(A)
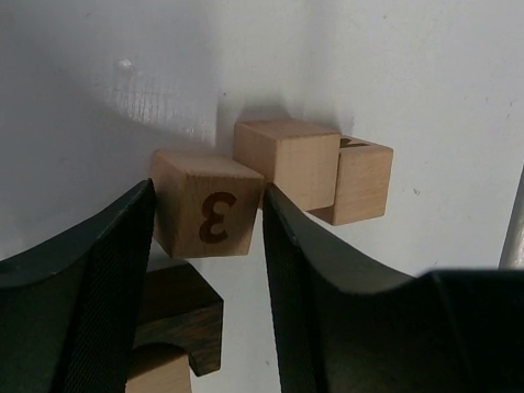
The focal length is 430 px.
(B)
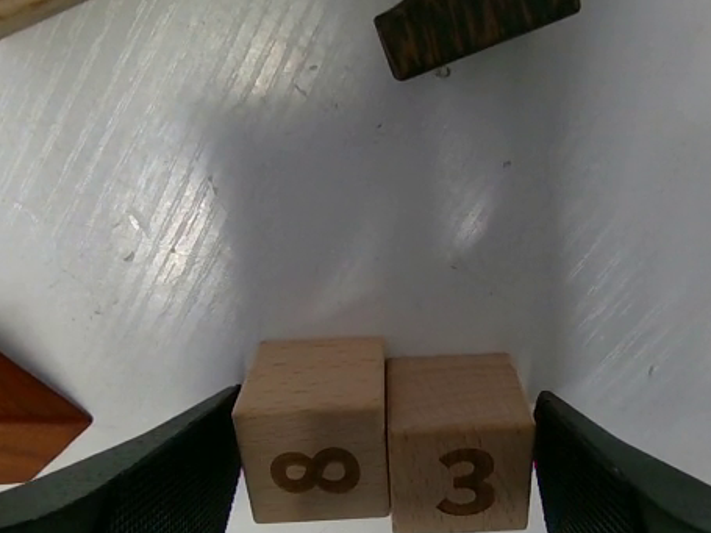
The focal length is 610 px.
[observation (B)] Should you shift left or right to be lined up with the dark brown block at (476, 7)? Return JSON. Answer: {"answer": "right"}
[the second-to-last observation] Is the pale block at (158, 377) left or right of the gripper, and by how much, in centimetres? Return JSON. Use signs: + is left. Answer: {"left_cm": 1.5}
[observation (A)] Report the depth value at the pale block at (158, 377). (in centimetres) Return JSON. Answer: {"answer_cm": 14.2}
